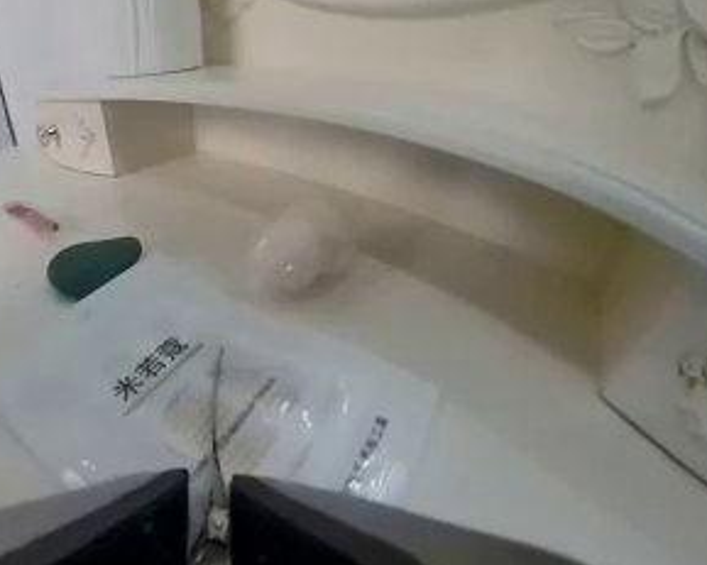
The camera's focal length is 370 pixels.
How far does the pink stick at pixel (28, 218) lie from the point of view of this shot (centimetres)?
20.4 centimetres
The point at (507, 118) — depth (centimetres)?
19.6 centimetres
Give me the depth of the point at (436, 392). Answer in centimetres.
15.2 centimetres
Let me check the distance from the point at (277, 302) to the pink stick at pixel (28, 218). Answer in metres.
0.213 metres
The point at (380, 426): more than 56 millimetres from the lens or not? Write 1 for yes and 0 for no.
1
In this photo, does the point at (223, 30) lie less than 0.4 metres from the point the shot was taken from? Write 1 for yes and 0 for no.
1
